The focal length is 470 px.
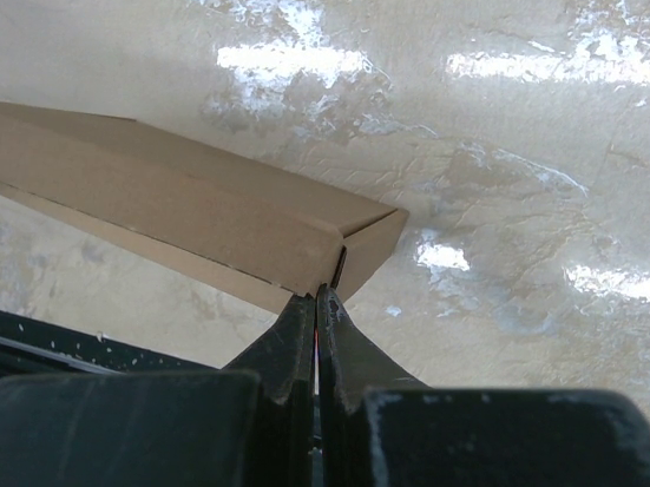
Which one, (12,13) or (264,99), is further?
(12,13)

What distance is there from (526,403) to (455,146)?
0.786 ft

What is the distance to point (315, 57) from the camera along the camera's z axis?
10.65 inches

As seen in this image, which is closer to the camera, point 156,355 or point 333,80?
point 333,80

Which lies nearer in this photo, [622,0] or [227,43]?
[622,0]

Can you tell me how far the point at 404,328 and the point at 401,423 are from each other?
0.26 meters

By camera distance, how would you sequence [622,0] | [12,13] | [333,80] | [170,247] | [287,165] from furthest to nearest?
[12,13] → [287,165] → [333,80] → [622,0] → [170,247]

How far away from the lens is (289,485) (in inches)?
2.44

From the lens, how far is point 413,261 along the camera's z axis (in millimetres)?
278

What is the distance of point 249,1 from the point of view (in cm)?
27.7

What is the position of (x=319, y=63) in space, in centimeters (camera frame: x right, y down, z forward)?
(-0.4, -10.6, 27.1)

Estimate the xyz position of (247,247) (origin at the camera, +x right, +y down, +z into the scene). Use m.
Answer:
(-0.026, 0.001, 0.157)

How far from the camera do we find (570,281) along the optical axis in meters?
0.25

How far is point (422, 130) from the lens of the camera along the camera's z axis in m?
0.26

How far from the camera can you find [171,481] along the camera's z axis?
0.03 m

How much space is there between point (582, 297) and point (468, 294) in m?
0.06

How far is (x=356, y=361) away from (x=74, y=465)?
61 millimetres

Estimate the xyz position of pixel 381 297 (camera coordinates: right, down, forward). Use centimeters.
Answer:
(3.5, 3.4, 28.9)

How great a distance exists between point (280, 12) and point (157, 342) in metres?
0.25

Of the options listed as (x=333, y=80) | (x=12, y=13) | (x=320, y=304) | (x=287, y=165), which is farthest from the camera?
(x=12, y=13)

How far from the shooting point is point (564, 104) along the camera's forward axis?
0.769 ft

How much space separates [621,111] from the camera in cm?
22.7

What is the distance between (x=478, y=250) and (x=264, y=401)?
242mm
